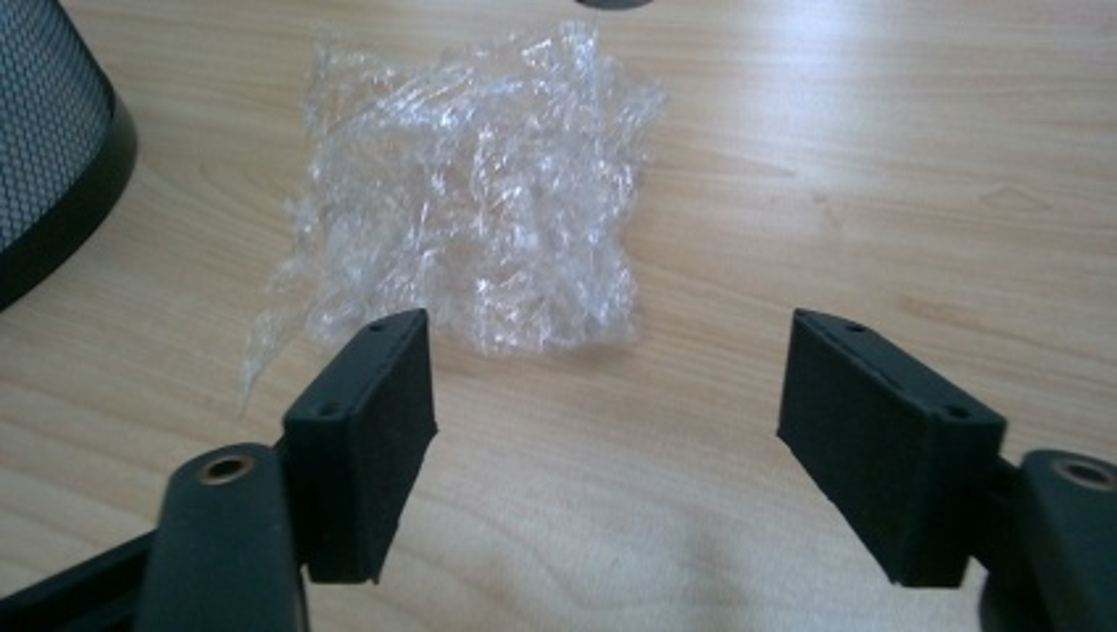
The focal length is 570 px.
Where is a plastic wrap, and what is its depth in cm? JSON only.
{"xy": [483, 238], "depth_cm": 18.7}
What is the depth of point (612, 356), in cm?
16.9
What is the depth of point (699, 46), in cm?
26.9
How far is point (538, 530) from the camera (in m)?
0.141
